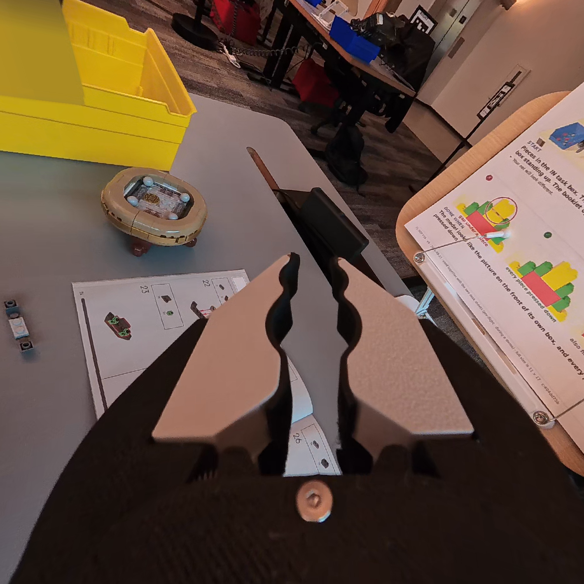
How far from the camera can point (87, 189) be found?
382mm

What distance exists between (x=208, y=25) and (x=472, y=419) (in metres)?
4.183

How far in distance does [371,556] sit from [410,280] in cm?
203.1

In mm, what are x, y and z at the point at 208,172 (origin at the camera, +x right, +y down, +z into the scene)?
(-128, -190, 503)

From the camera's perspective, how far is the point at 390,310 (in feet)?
0.314

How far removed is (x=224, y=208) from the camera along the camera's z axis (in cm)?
47.0

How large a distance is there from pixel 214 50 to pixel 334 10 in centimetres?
126.7

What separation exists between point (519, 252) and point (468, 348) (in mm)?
1365

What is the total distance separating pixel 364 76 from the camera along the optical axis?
6.524 feet

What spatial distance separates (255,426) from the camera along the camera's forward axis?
0.229 ft

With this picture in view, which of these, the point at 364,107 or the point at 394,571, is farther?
the point at 364,107

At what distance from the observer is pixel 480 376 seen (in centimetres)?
7.3

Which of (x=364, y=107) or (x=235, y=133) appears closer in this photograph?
(x=235, y=133)

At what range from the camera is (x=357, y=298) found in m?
0.102

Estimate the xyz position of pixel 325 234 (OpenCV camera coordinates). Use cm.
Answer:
(5.9, -9.7, 51.3)

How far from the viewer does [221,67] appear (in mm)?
2650

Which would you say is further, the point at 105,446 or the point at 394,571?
the point at 105,446
